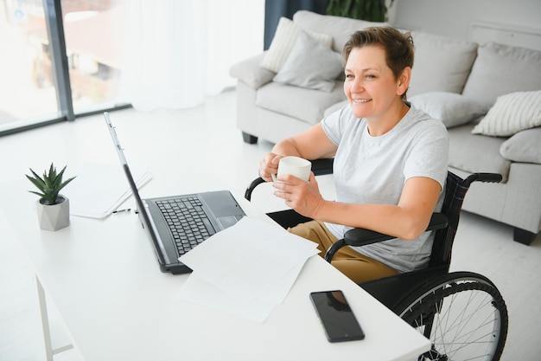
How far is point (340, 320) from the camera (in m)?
1.106
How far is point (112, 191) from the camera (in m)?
1.599
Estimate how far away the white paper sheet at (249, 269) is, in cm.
124.1
